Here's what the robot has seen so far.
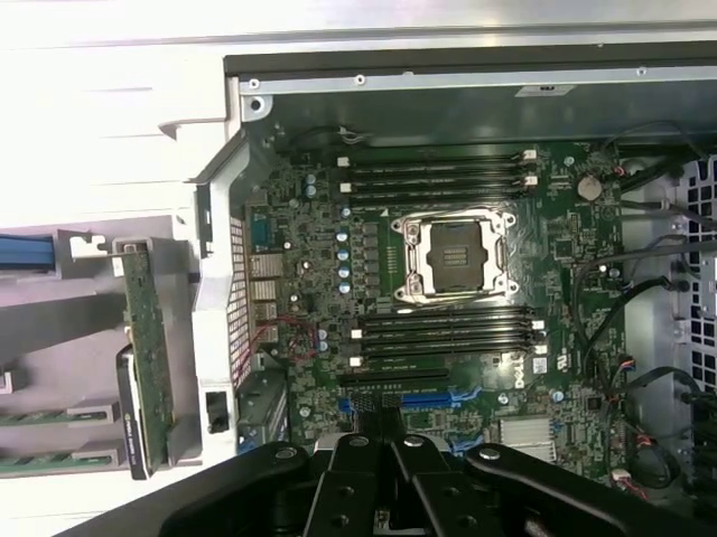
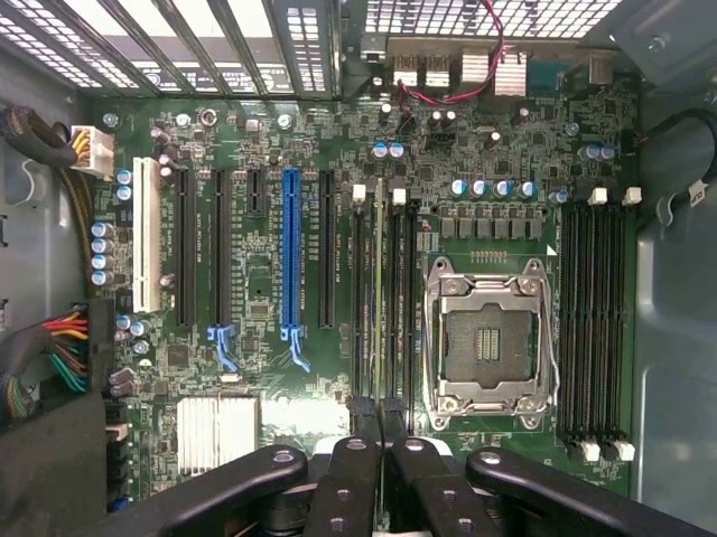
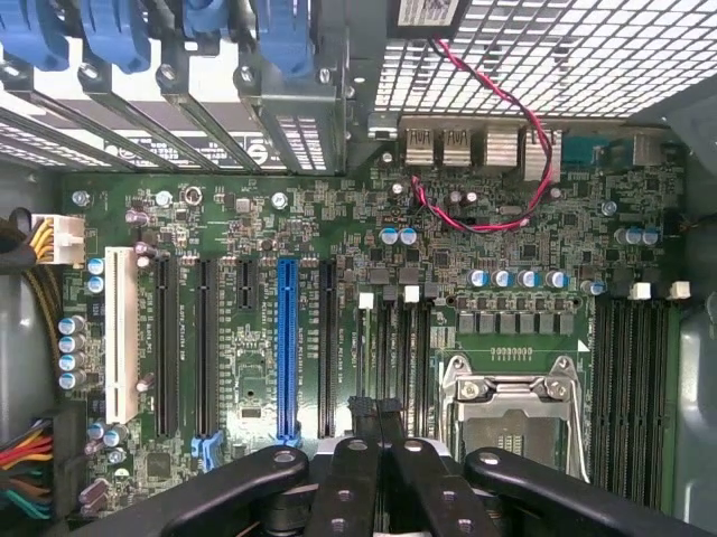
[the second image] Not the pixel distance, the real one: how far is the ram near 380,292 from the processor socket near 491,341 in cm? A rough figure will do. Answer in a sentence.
The segment joining the ram near 380,292 and the processor socket near 491,341 has a length of 7 centimetres.
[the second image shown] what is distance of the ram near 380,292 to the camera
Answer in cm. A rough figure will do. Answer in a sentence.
The depth at the ram near 380,292 is 26 centimetres.
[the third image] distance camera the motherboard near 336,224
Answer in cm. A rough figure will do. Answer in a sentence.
The photo places the motherboard near 336,224 at a depth of 23 centimetres.
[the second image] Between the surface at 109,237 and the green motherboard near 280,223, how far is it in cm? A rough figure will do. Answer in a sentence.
Measured point to point, the green motherboard near 280,223 and the surface at 109,237 are 10 centimetres apart.
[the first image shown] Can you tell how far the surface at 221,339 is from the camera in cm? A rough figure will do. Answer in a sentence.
The surface at 221,339 sits 21 centimetres from the camera.
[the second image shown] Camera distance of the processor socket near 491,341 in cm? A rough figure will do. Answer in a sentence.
The processor socket near 491,341 is at a depth of 26 centimetres.
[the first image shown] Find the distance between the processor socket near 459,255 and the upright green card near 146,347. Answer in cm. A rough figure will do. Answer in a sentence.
The actual distance between the processor socket near 459,255 and the upright green card near 146,347 is close to 25 centimetres.
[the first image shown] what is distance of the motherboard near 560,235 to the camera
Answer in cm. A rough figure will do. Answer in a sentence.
The range from the camera to the motherboard near 560,235 is 36 centimetres.
